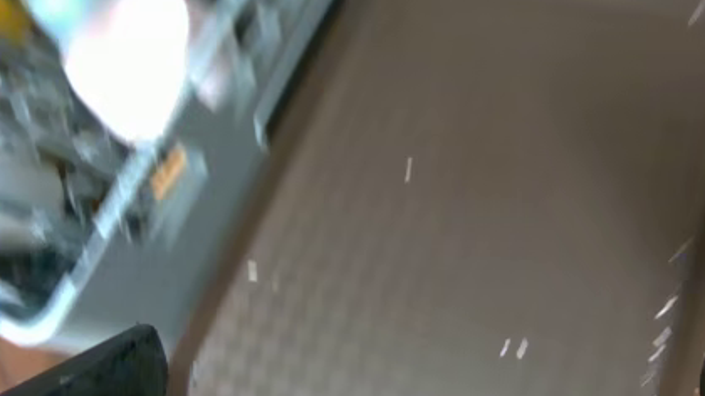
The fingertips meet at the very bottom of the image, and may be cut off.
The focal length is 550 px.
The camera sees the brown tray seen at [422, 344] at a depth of 0.328 m.
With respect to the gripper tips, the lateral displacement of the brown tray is 0.004 m to the left.
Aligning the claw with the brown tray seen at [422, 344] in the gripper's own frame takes 0.004 m to the left and 0.157 m down.
